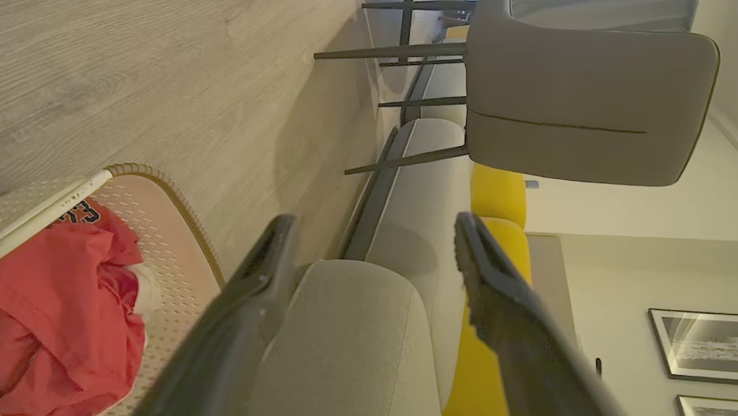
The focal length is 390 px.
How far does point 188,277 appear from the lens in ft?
1.659

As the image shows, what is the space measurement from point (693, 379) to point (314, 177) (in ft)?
6.951

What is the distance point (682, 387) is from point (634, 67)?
1.841m

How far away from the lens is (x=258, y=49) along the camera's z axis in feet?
2.560

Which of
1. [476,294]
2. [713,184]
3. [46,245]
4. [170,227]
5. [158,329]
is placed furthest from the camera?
[713,184]

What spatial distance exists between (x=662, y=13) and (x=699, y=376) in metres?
2.700

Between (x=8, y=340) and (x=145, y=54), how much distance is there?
381 millimetres

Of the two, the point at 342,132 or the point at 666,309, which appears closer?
the point at 342,132

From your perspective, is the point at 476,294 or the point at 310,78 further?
the point at 310,78

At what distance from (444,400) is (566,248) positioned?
162.1 centimetres

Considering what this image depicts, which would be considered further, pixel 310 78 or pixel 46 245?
pixel 310 78

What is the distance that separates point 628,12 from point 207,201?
3.641 metres

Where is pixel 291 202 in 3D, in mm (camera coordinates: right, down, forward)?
(-183, -15, 931)

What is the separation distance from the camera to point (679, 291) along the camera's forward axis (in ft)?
7.218

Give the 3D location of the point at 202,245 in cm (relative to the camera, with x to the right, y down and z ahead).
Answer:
(-19.5, 4.2, 47.1)

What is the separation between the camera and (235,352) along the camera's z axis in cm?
7.6

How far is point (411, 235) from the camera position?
1.203 meters

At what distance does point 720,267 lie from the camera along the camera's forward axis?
7.224 ft

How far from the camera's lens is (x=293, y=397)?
0.590m

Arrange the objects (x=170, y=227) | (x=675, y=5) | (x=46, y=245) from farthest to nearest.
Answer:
(x=675, y=5) > (x=170, y=227) > (x=46, y=245)

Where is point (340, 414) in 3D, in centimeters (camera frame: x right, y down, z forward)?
(-4.0, 28.8, 57.1)

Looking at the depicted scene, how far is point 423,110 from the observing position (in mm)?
1866

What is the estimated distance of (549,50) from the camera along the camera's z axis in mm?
852
